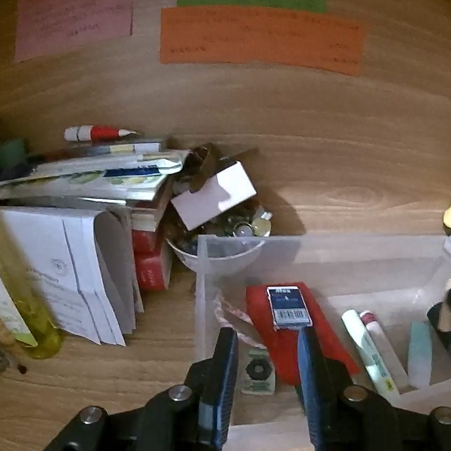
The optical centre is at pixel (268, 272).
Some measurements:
**x, y, z in millimetres of the small white tile relative to the camera (x forward, y right, z down)?**
[216, -7, 88]

**What are the coordinates, in millimetres, of the small blue-and-white packet in a camera-centered frame with axes x forward, y right, z down?**
[231, 17, 35]

